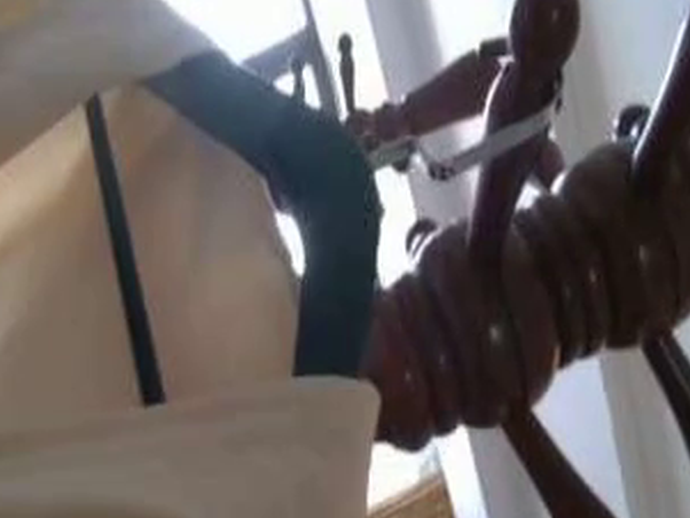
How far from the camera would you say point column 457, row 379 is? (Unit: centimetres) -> About 41.7cm.
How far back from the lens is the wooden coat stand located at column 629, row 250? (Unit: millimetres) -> About 431mm.
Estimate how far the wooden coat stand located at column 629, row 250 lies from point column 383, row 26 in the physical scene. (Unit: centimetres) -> About 322.6cm.
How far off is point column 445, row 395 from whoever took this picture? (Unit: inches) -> About 16.4in.
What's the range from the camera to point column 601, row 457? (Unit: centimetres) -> About 318.0cm.
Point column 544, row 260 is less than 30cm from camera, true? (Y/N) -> N.
